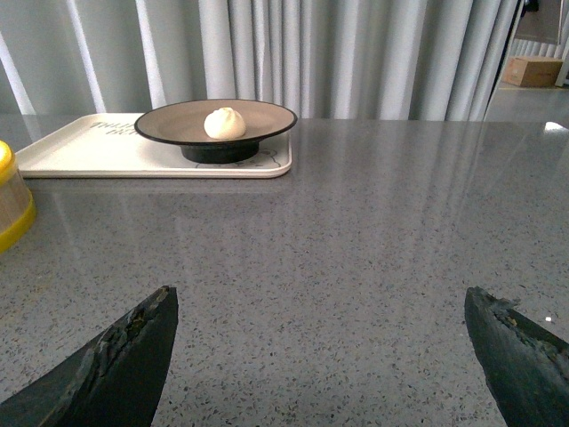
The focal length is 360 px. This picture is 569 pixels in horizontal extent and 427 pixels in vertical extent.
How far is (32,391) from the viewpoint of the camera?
6.1 centimetres

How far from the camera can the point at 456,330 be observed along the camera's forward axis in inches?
9.39

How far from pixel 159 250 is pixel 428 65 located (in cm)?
62.4

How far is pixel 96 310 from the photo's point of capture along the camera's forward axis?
24.9 centimetres

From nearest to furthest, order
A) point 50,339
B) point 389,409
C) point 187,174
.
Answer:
1. point 389,409
2. point 50,339
3. point 187,174

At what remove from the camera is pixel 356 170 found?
480 millimetres

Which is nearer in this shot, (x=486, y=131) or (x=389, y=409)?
(x=389, y=409)

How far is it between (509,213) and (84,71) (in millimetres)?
772

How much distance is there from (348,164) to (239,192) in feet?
0.565

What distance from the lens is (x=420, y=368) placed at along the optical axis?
0.212 metres

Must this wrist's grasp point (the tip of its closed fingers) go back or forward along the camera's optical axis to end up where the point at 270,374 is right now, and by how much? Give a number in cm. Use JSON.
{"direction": "forward", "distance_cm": 10.7}

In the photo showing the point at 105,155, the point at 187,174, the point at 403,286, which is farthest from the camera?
the point at 105,155

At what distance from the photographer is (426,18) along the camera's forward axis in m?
0.633

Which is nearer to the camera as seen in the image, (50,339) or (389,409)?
(389,409)

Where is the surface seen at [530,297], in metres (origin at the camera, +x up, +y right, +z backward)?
(-0.061, 0.188, -0.268)

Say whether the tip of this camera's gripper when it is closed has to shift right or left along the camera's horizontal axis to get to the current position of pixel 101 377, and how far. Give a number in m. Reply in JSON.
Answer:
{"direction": "left", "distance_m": 0.042}

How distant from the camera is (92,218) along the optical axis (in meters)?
0.361

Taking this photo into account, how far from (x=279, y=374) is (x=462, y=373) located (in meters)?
0.109

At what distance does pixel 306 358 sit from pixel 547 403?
15.8 cm

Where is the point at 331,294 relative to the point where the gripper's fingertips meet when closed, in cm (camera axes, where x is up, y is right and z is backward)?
(-3.5, 2.7, -16.7)

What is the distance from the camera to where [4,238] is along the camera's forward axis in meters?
0.310

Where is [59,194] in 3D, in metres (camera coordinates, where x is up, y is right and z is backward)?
(0.027, -0.263, -0.409)

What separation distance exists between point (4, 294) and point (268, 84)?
0.550 m

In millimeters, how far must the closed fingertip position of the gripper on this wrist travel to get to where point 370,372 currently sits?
136

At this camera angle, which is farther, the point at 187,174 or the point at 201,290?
the point at 187,174

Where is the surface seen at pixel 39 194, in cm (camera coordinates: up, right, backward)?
(2.7, -28.6, -40.9)

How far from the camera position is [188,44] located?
2.227 ft
